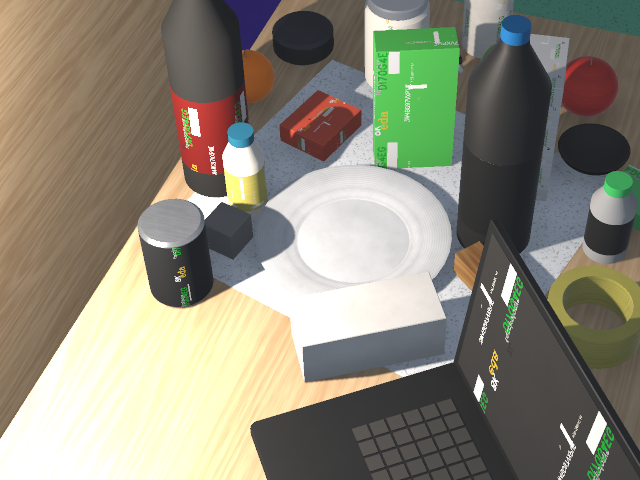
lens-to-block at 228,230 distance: 1.40 m
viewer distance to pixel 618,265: 1.40 m
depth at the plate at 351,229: 1.45 m
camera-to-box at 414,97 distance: 1.44 m
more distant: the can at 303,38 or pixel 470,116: The can at 303,38
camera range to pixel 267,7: 3.27 m
